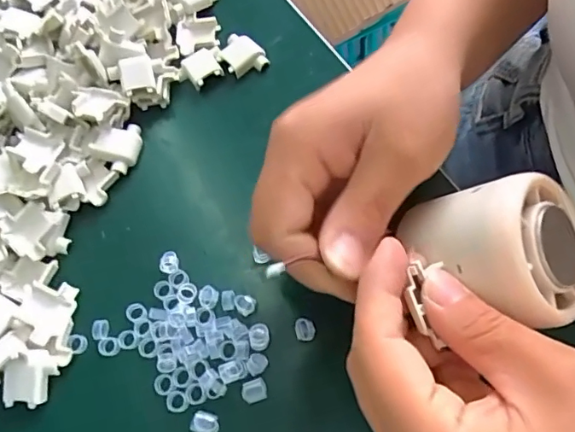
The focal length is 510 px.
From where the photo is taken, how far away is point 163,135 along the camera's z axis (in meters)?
0.293

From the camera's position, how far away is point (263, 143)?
28.7 centimetres

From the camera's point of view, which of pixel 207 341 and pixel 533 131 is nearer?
pixel 207 341

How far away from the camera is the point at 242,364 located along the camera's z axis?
230 millimetres

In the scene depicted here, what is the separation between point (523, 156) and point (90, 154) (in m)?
0.262

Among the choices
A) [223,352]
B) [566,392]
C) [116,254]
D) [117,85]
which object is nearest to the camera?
[566,392]

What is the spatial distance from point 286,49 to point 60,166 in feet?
0.475

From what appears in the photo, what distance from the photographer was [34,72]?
0.963 feet

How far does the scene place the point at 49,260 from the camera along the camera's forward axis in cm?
26.5

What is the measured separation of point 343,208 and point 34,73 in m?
0.213

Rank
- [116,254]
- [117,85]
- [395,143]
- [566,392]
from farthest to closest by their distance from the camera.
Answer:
[117,85] > [116,254] > [395,143] > [566,392]

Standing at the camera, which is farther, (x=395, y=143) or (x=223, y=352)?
(x=223, y=352)

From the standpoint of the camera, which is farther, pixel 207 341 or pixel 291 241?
pixel 207 341

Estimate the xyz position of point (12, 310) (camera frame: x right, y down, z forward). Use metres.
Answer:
(-0.134, 0.046, 0.248)

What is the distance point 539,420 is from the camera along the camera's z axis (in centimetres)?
13.8

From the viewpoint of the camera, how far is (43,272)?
0.856 feet

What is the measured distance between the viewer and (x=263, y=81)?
0.977 feet

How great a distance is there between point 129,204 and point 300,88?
4.58 inches

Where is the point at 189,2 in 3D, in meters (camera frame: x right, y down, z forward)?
(-0.060, -0.131, 0.315)

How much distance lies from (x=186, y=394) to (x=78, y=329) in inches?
2.53

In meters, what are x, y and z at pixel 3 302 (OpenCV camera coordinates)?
(-0.140, 0.043, 0.251)

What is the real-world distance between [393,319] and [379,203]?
0.043 meters

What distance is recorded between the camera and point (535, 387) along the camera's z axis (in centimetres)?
14.4
